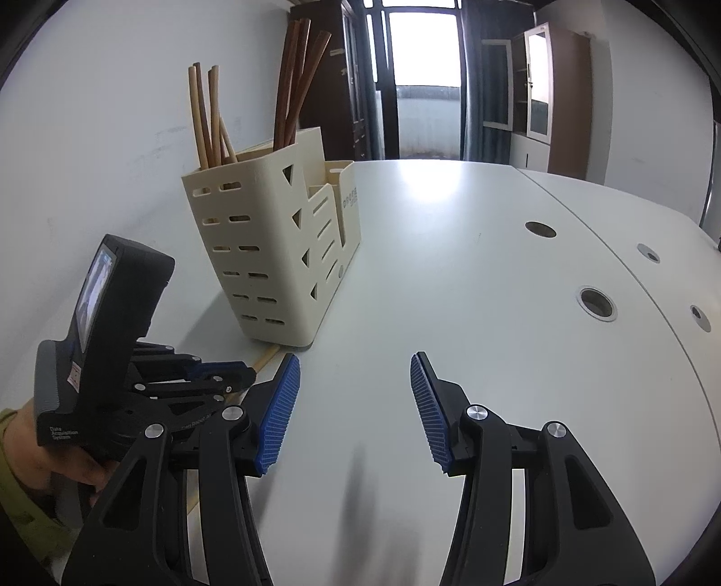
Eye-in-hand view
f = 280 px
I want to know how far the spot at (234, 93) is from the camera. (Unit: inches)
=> 39.2 inches or so.
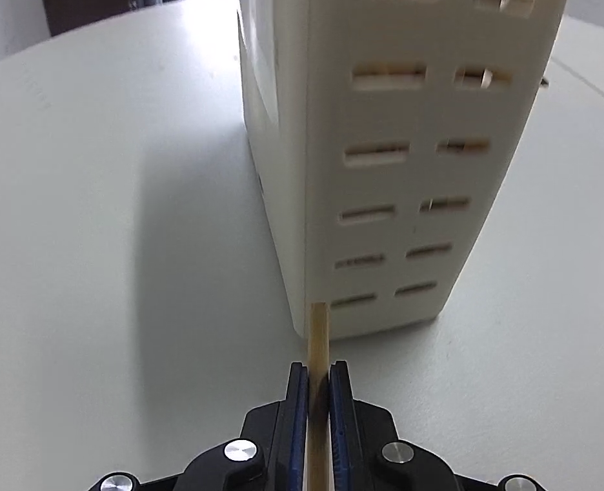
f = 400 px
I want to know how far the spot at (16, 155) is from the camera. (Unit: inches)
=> 11.0 inches or so.
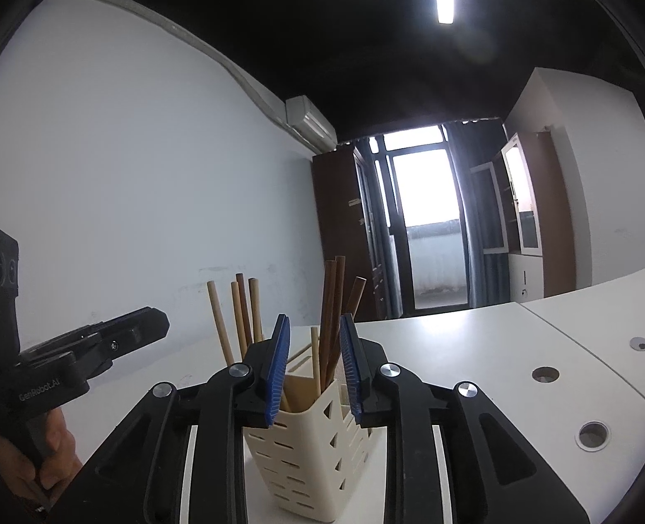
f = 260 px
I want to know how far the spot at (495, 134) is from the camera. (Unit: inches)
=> 87.1 inches or so.
